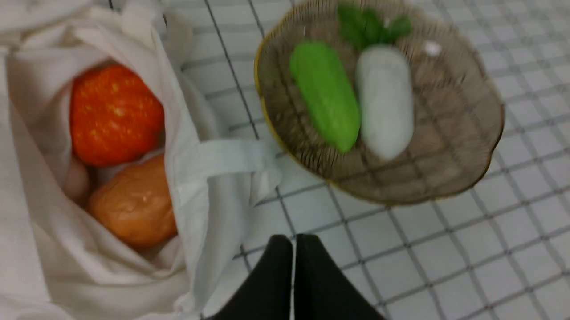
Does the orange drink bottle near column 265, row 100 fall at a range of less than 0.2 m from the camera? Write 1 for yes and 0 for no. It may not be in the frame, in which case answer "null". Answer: null
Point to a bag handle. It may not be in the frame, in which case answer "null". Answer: column 232, row 155
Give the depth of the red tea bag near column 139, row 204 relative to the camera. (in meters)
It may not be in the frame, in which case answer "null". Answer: null
